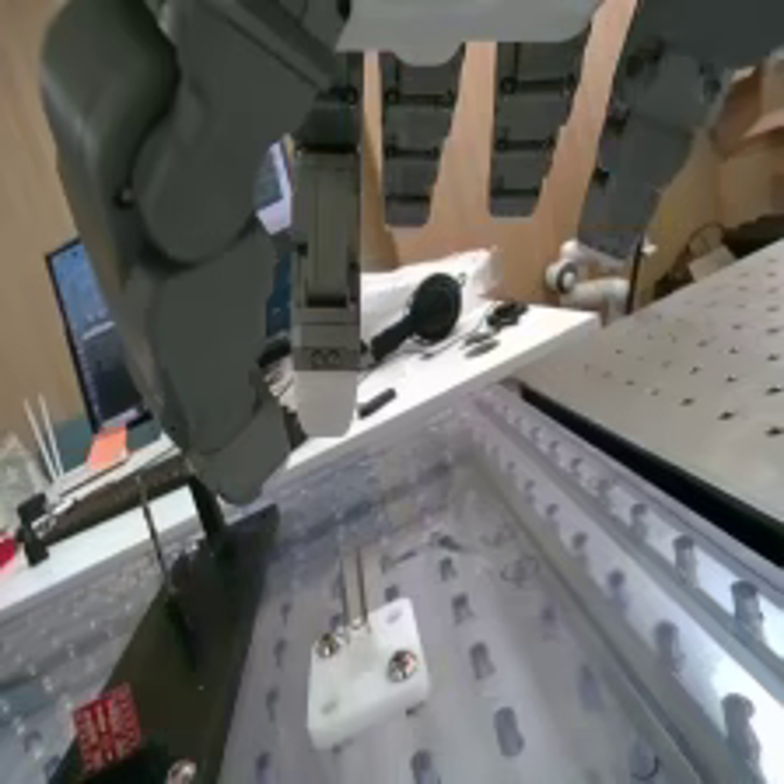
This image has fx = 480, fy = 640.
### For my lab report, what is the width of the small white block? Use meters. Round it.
Roughly 0.04 metres

